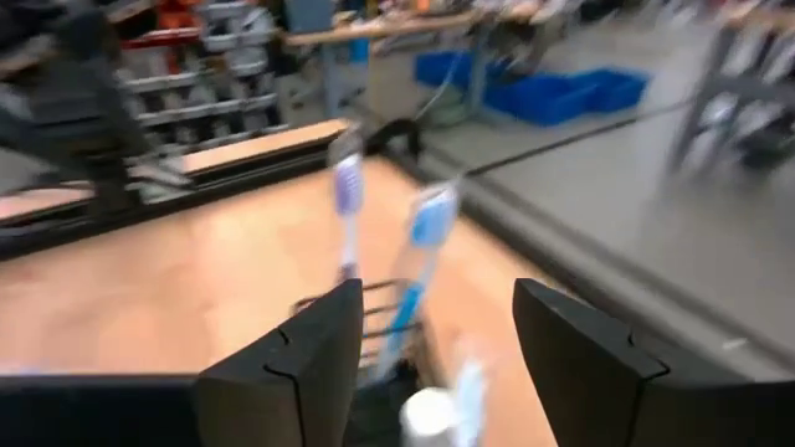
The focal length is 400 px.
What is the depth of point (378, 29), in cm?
206.7
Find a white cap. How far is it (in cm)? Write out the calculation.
Pixel: (429, 409)
Opposite edges: (400, 417), (455, 417)
Size in the image = 455 - 400 = 55 px
Physical size ≈ 2.6 cm
Depth = focal length · physical size / size in the image = 400 · 2.6 / 55 = 18.9 cm
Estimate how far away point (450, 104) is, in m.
2.96
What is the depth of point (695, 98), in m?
2.14
